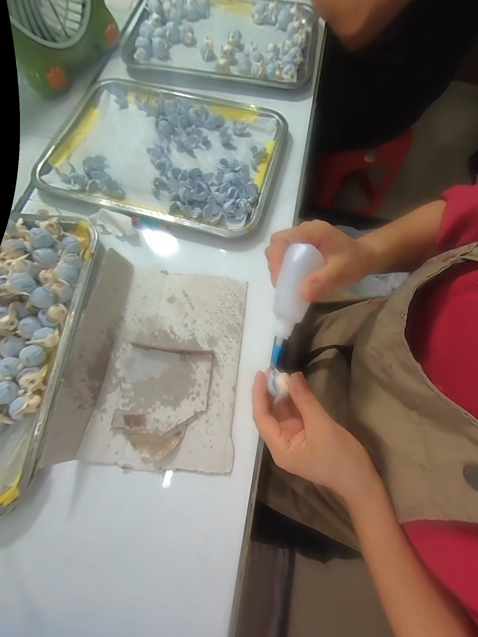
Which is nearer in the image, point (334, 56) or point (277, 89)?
point (277, 89)

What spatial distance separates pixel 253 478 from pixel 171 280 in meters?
0.259

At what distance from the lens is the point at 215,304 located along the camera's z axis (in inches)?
13.06

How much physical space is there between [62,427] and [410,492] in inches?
12.20

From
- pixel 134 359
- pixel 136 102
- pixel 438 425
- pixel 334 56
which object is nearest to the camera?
pixel 438 425

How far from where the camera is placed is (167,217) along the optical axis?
358 mm

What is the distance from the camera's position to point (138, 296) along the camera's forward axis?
331mm

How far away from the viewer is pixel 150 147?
402 millimetres

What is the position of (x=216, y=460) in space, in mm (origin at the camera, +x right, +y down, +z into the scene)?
(-24, 152, 273)

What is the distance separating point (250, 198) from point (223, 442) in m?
0.329

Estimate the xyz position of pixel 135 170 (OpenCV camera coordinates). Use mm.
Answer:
(-162, -230, 397)

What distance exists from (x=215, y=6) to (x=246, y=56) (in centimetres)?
19.3

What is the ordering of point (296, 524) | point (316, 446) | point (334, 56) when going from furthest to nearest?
1. point (334, 56)
2. point (296, 524)
3. point (316, 446)

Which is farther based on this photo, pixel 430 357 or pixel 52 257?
pixel 52 257

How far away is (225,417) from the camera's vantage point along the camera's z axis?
28.8 cm

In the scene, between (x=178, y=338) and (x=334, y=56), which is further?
(x=334, y=56)

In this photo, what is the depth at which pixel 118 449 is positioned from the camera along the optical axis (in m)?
0.275

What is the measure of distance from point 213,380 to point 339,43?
797mm

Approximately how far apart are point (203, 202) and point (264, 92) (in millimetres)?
267

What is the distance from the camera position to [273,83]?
17.64 inches

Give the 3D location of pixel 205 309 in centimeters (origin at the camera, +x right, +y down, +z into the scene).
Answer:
(-4.4, -1.2, 32.9)

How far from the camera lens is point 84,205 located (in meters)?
0.373

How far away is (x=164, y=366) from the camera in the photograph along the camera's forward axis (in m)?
0.302
